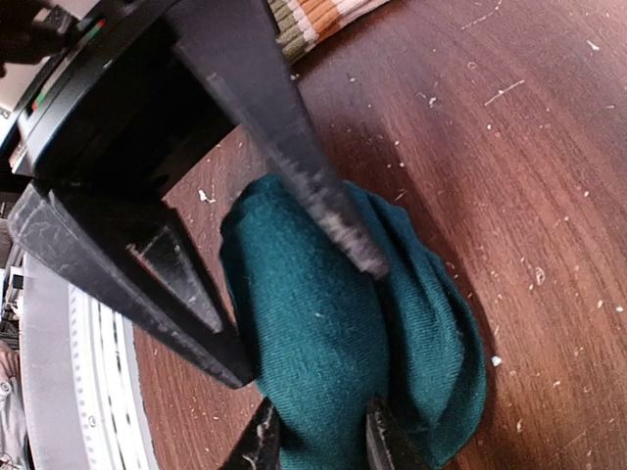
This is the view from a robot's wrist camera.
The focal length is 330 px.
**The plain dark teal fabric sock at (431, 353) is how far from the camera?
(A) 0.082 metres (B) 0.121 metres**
A

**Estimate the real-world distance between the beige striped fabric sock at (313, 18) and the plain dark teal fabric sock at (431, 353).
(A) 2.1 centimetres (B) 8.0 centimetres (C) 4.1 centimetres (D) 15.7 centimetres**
D

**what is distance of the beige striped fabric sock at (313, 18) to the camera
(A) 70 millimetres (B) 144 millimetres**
B

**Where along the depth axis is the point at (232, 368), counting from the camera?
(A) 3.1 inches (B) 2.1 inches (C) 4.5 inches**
A

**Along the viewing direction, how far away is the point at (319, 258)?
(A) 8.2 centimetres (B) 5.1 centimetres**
A

